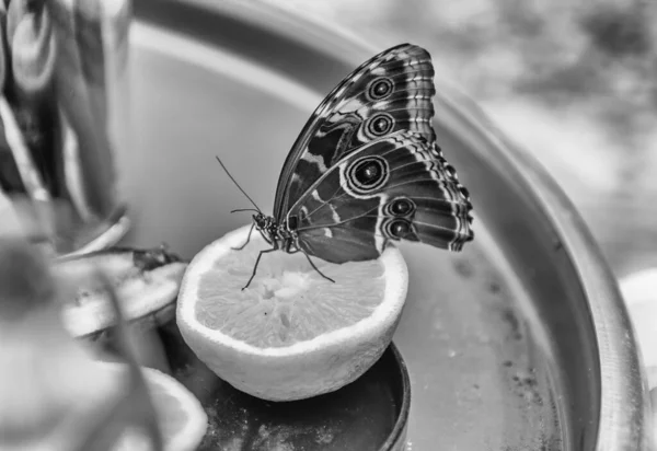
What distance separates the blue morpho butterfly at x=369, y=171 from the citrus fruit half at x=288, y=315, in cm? 5.6
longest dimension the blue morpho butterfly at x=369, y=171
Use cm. 9.6
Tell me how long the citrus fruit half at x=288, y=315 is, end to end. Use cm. 7.1
